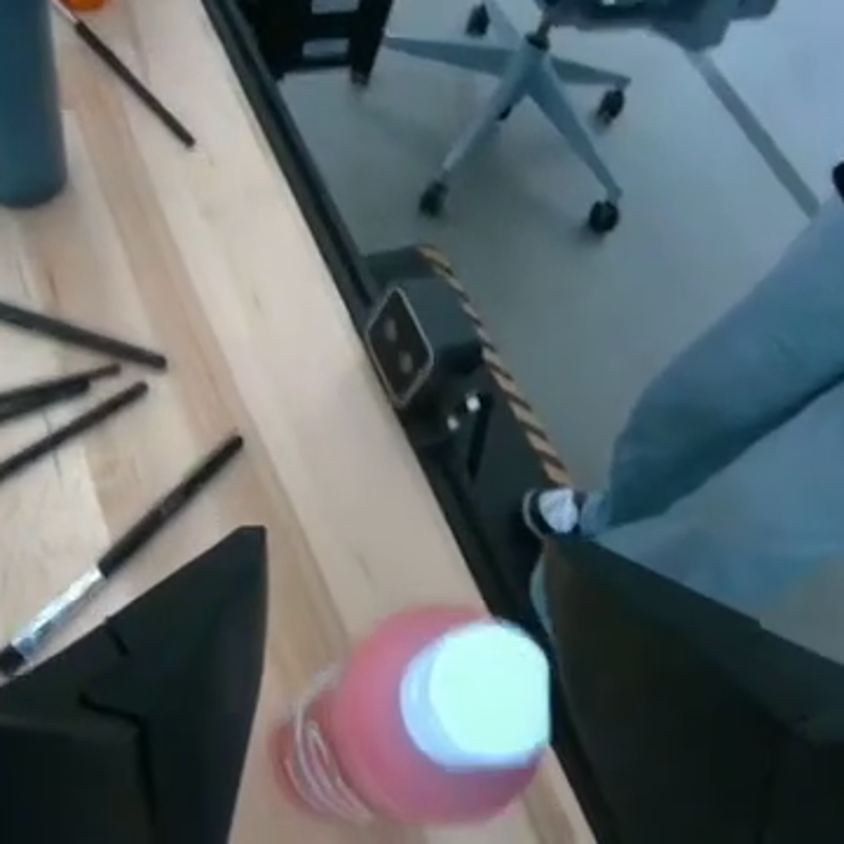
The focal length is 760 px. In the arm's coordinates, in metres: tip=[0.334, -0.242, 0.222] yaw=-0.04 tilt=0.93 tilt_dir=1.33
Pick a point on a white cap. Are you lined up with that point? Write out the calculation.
White cap: pixel (486, 695)
Going straight down, the gripper lands at: (230, 768)
Offset right in the image ≈ 0.032 m
Offset up in the image ≈ -0.007 m (measured in the arm's xy plane; from this camera angle, the point appears above the landing spot)
Image right, in the arm's axes = (cos(yaw), sin(yaw)) = (cos(-0.04), sin(-0.04)) = (0.999, -0.040)
Image up, in the arm's axes = (-sin(yaw), cos(yaw)) = (0.040, 0.999)
Move = offset right × image right + offset up × image up = 0.032 × (0.999, -0.040) + (-0.007) × (0.040, 0.999) = (0.032, -0.008) m
New position = tip + move = (0.334, -0.242) + (0.032, -0.008) = (0.366, -0.250) m
Length of the move = √(0.032² + (-0.008)²) = 0.033 m
Lined up (within 0.02 m)? 0.033 ≥ 0.02, so no
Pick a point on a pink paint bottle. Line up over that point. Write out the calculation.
Pink paint bottle: pixel (392, 739)
Going straight down, the gripper lands at: (230, 768)
Offset right in the image ≈ 0.019 m
Offset up in the image ≈ -0.011 m (measured in the arm's xy plane; from this camera angle, the point appears above the landing spot)
Image right, in the arm's axes = (cos(yaw), sin(yaw)) = (cos(-0.04), sin(-0.04)) = (0.999, -0.040)
Image up, in the arm's axes = (-sin(yaw), cos(yaw)) = (0.040, 0.999)
Move = offset right × image right + offset up × image up = 0.019 × (0.999, -0.040) + (-0.011) × (0.040, 0.999) = (0.019, -0.012) m
New position = tip + move = (0.334, -0.242) + (0.019, -0.012) = (0.353, -0.254) m
Length of the move = √(0.019² + (-0.012)²) = 0.022 m
Lined up before moving (within 0.02 m)? 0.022 ≥ 0.02, so no
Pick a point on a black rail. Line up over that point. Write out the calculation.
Black rail: pixel (338, 254)
Going straight down, the gripper lands at: (230, 768)
Offset right in the image ≈ 0.037 m
Offset up in the image ≈ 0.251 m
Image right, in the arm's axes = (cos(yaw), sin(yaw)) = (cos(-0.04), sin(-0.04)) = (0.999, -0.040)
Image up, in the arm's axes = (-sin(yaw), cos(yaw)) = (0.040, 0.999)
Move = offset right × image right + offset up × image up = 0.037 × (0.999, -0.040) + 0.251 × (0.040, 0.999) = (0.047, 0.249) m
New position = tip + move = (0.334, -0.242) + (0.047, 0.249) = (0.381, 0.007) m
Length of the move = √(0.047² + 0.249²) = 0.253 m
Lined up before moving (within 0.02 m)? 0.253 ≥ 0.02, so no
